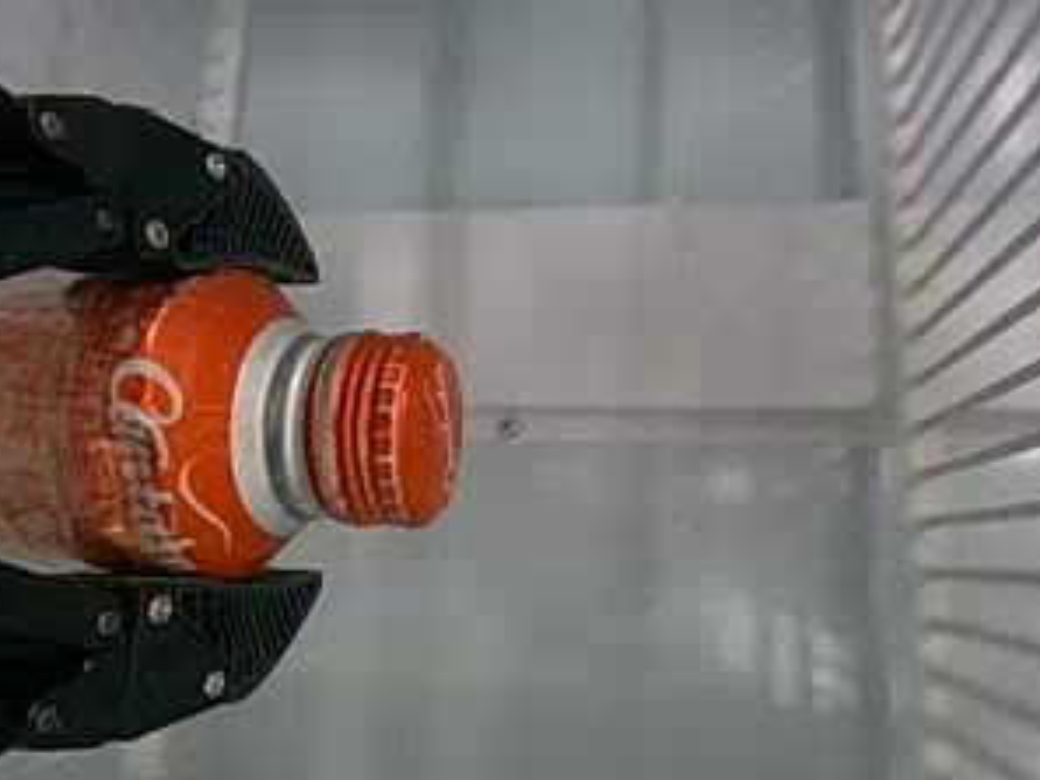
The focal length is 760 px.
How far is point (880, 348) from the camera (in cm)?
29.0
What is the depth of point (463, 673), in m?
0.295
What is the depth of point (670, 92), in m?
0.339
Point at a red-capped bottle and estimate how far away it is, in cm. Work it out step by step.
Position in the image: (155, 424)
Edges: (192, 278), (192, 568)
Size in pixels = 568 - 278 = 290 px
Actual size ~ 5.4 cm
Distance = focal length * actual size / size in pixels = 760 * 5.4 / 290 = 14.2 cm
